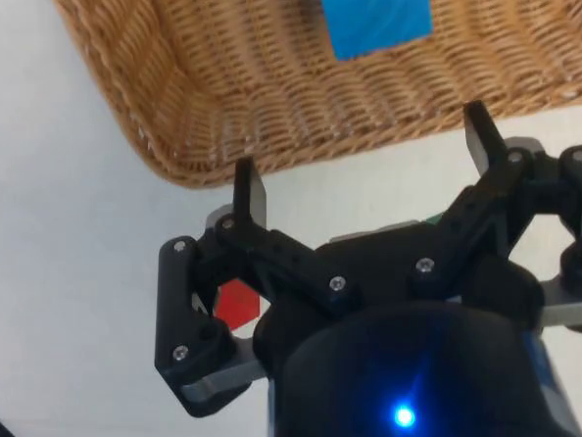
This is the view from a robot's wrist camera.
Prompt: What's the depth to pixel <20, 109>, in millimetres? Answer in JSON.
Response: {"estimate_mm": 393}

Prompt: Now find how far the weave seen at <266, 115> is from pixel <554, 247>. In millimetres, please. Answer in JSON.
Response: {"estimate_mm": 286}

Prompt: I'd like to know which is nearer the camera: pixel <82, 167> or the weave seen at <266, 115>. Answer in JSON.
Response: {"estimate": "weave seen at <266, 115>"}

